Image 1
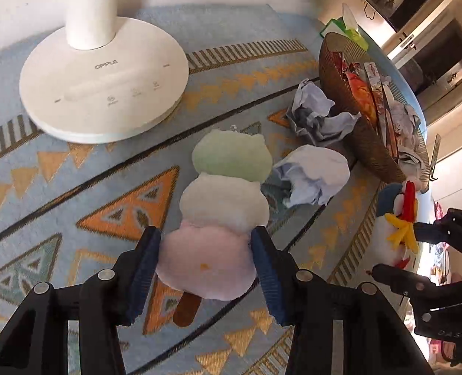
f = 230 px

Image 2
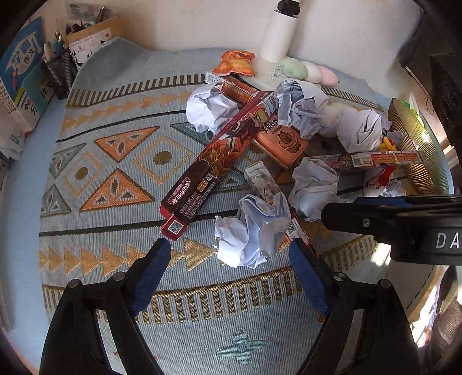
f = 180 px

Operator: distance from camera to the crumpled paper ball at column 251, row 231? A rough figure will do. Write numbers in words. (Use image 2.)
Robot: One hundred three millimetres.
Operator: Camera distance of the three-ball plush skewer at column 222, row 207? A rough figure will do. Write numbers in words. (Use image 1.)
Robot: One hundred twenty-two millimetres.
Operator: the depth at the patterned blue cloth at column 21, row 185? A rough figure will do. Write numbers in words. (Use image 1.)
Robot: One hundred ten millimetres.
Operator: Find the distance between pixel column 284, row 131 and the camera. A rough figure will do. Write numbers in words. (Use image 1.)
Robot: Two hundred thirty-four millimetres.
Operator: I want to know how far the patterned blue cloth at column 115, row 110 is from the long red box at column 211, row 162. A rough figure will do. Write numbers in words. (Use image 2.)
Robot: One hundred sixty-six millimetres.
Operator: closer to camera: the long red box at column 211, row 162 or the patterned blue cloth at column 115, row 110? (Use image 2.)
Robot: The long red box.
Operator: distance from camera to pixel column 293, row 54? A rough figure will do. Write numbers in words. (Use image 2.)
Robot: Two hundred ninety-two millimetres.
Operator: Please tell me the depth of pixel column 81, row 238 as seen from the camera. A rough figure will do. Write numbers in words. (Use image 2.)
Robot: One hundred twenty-four millimetres.
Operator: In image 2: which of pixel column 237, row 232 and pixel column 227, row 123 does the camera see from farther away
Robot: Pixel column 227, row 123.
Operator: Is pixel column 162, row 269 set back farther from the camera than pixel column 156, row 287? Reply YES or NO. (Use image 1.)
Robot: NO.
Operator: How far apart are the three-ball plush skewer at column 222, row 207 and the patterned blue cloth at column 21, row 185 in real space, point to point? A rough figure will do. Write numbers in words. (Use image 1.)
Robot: One hundred forty-two millimetres.
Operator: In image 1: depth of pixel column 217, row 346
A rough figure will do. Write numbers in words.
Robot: One hundred thirty-eight millimetres.
